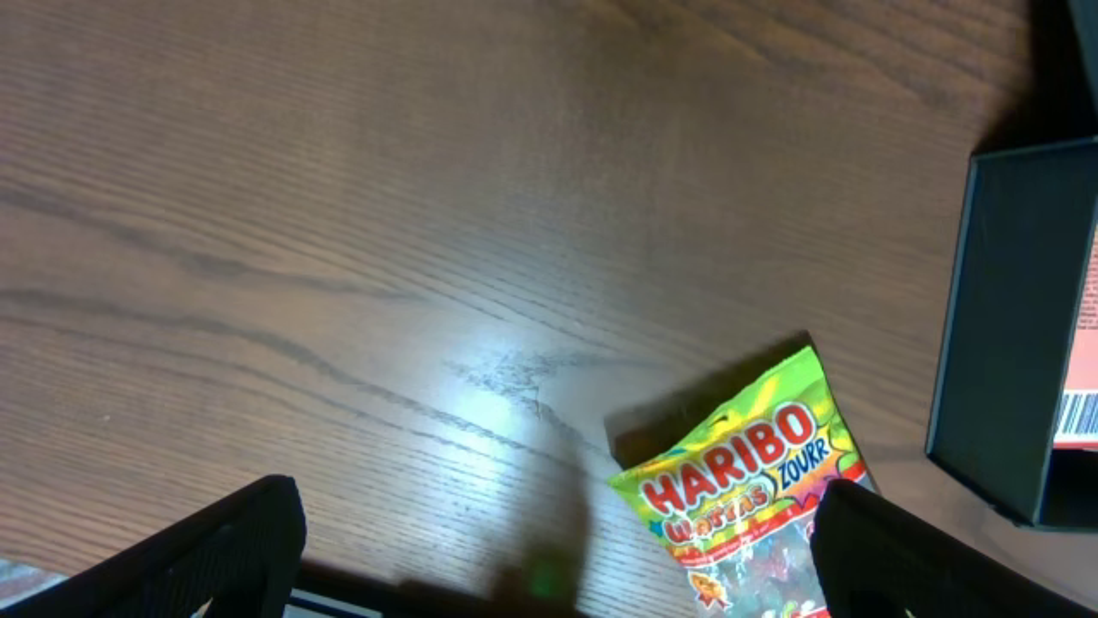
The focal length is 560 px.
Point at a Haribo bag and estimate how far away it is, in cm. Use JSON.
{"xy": [726, 495], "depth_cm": 32.3}
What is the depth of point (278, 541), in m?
0.09
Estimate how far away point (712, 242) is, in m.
0.32
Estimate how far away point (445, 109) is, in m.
0.32
